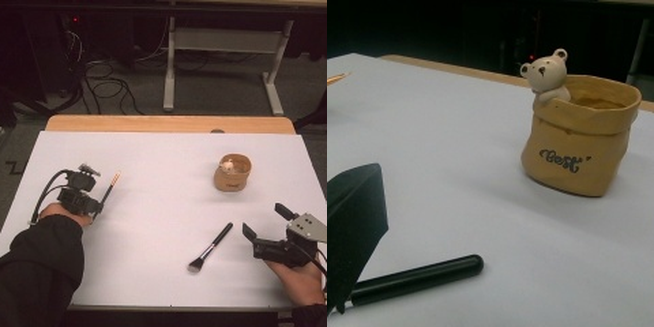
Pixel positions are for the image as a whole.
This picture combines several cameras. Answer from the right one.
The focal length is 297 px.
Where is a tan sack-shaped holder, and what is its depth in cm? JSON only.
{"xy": [578, 134], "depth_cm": 20.7}
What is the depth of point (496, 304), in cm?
16.3
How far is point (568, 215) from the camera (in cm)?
22.1
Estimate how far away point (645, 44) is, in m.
1.48
